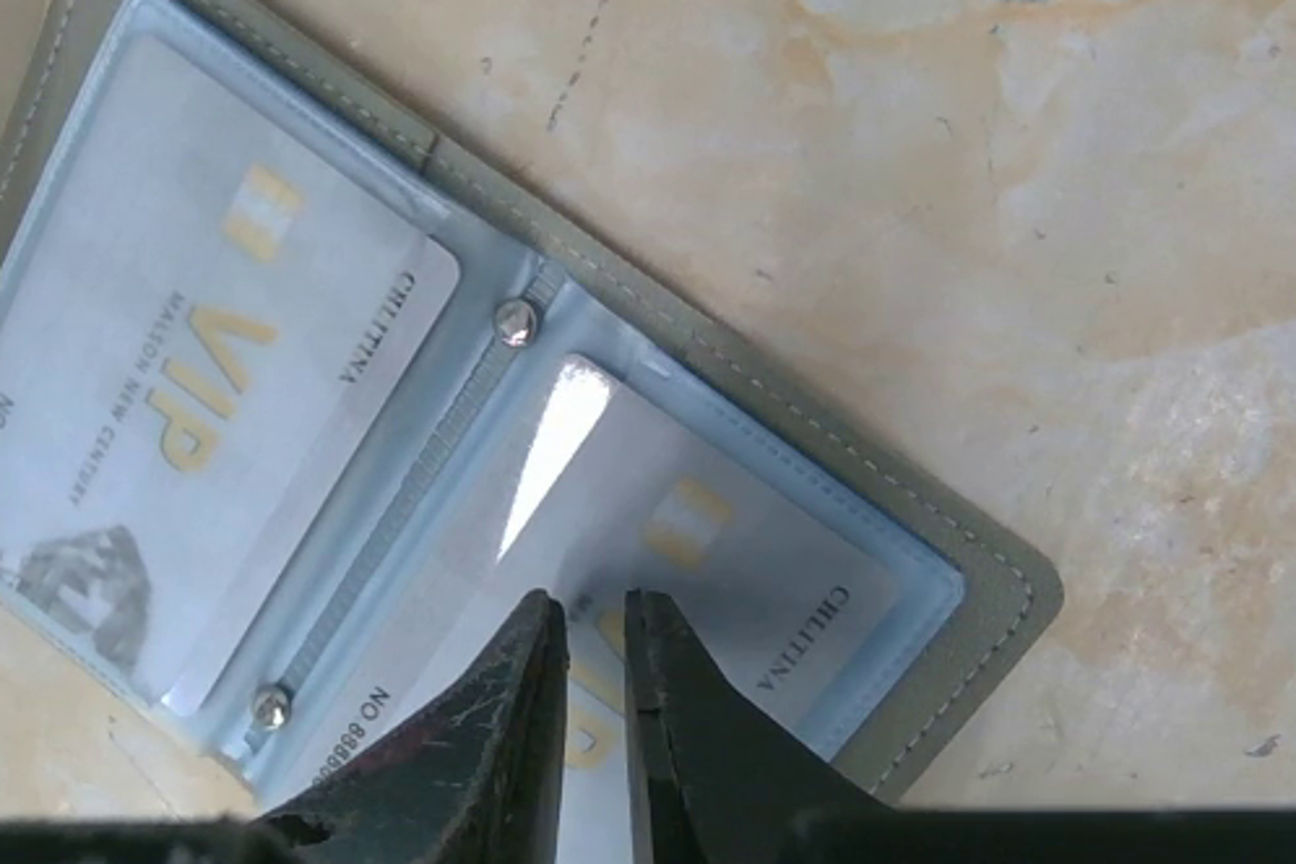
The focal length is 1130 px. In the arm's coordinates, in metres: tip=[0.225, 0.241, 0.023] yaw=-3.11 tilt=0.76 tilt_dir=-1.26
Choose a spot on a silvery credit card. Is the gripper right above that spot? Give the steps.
Silvery credit card: at (607, 508)
Spot straight below the gripper: (607, 603)
Gap right in the image: about 0.000 m
Gap up in the image: about 0.013 m
Image right, in the arm's axes = (cos(yaw), sin(yaw)) = (cos(-3.11), sin(-3.11)) = (-1.000, -0.032)
Image up, in the arm's axes = (-sin(yaw), cos(yaw)) = (0.032, -1.000)
Move = gap right * image right + gap up * image up = 0.000 * (-1.000, -0.032) + 0.013 * (0.032, -1.000) = (0.000, -0.013) m
Target = tip + move = (0.225, 0.241) + (0.000, -0.013) = (0.225, 0.228) m
Length of the move = sqrt(0.000^2 + (-0.013)^2) = 0.013 m
Lined up (within 0.02 m)? 0.013 < 0.02, so yes
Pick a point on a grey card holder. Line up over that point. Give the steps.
Grey card holder: at (248, 253)
Spot straight below the gripper: (607, 603)
Gap right in the image: about -0.048 m
Gap up in the image: about 0.047 m
Image right, in the arm's axes = (cos(yaw), sin(yaw)) = (cos(-3.11), sin(-3.11)) = (-1.000, -0.032)
Image up, in the arm's axes = (-sin(yaw), cos(yaw)) = (0.032, -1.000)
Move = gap right * image right + gap up * image up = -0.048 * (-1.000, -0.032) + 0.047 * (0.032, -1.000) = (0.050, -0.045) m
Target = tip + move = (0.225, 0.241) + (0.050, -0.045) = (0.275, 0.196) m
Length of the move = sqrt(0.050^2 + (-0.045)^2) = 0.067 m
Lined up to begin with (within 0.02 m)? 0.067 >= 0.02, so no
